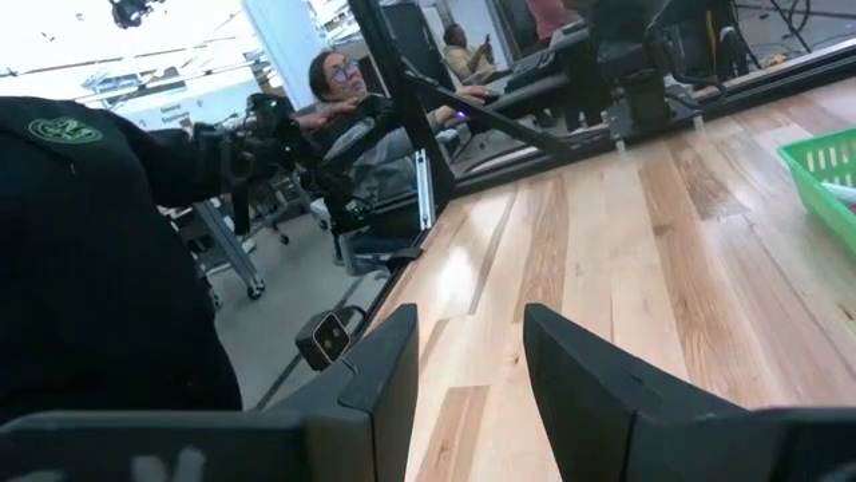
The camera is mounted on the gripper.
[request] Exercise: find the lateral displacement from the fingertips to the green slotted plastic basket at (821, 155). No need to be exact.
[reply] Roughly 12 inches right.
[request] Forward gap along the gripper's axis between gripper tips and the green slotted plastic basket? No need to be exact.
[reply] 10 inches ahead.
